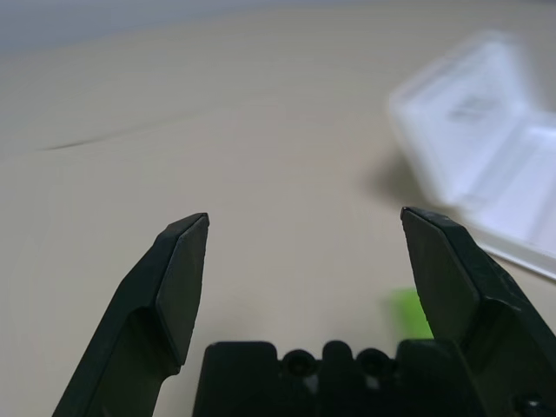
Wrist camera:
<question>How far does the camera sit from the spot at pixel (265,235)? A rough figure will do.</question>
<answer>about 256 millimeters</answer>
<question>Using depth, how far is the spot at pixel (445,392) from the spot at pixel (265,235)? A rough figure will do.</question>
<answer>about 201 millimeters</answer>
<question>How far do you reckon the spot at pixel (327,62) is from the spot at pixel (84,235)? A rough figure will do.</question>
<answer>about 424 millimeters</answer>
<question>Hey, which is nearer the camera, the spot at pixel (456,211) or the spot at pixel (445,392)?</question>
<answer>the spot at pixel (445,392)</answer>
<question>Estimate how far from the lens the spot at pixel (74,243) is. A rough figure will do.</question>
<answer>about 265 millimeters</answer>
